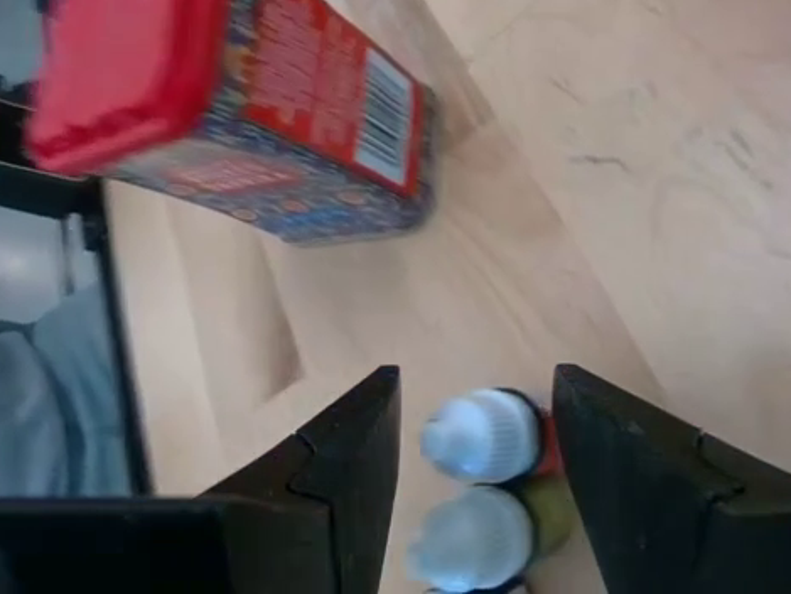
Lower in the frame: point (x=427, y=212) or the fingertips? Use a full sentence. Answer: The fingertips are lower in the frame.
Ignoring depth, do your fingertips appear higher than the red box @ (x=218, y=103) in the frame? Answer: No.
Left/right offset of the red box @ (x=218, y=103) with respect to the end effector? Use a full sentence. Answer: Compared with the fingertips, the red box @ (x=218, y=103) sits off to the side by 4.9 cm to the left.
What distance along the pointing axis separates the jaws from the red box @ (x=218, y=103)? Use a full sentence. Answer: The axial distance from the jaws to the red box @ (x=218, y=103) is 1.1 cm.
